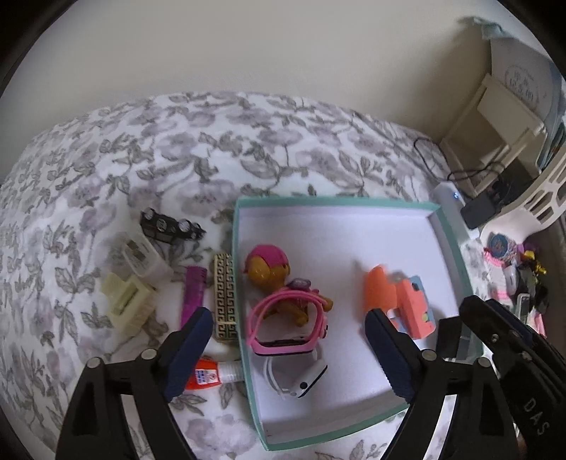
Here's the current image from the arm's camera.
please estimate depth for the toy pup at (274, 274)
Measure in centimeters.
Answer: 17.4 cm.
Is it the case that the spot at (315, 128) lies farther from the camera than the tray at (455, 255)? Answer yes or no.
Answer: Yes.
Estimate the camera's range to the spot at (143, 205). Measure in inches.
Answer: 8.6 in.
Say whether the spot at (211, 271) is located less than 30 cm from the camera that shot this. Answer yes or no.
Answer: Yes.
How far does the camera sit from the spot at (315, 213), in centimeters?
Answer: 24.5 cm.
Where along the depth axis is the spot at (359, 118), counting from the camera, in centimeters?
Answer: 37.8 cm.
